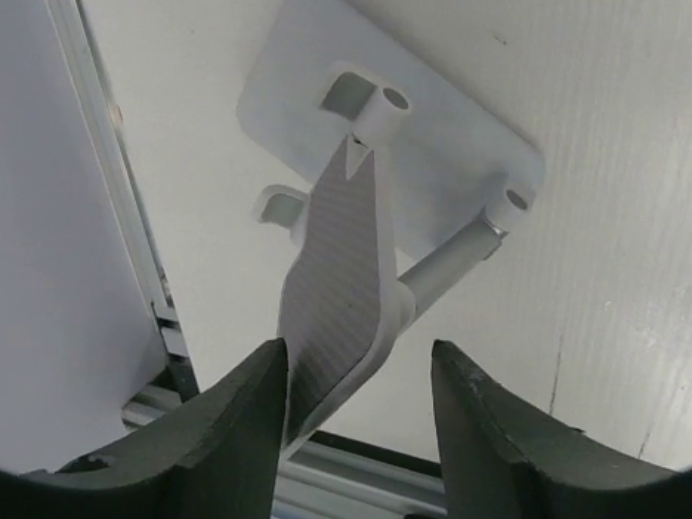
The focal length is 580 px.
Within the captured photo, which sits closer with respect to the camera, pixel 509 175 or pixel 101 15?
pixel 509 175

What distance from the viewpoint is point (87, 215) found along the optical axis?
358 millimetres

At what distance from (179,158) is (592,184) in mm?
179

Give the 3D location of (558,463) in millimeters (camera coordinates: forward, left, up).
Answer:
(70, -26, -25)

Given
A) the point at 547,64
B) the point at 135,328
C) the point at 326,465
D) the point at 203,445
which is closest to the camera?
the point at 203,445

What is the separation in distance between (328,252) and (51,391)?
28.7 cm

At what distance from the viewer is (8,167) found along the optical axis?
1.012 feet

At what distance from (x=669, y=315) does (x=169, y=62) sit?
223mm

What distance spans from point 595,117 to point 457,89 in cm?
4.6

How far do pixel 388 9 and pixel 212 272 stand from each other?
16.3 cm

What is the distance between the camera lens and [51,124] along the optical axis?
1.069 ft

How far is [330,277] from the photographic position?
142 mm

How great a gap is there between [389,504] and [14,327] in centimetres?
24.1

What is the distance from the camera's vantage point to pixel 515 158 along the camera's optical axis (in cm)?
20.3

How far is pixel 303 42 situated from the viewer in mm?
217

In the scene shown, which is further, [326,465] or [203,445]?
[326,465]

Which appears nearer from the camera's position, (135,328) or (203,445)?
(203,445)

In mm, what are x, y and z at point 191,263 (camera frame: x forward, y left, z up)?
(307, 81, -3)

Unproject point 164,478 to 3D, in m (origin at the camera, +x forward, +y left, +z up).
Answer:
(0.064, 0.020, -0.024)

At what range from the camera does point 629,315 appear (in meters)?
0.218

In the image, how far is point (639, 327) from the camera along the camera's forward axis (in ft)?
0.718

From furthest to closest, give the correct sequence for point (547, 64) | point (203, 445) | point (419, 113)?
1. point (419, 113)
2. point (547, 64)
3. point (203, 445)

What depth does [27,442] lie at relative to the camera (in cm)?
34.8
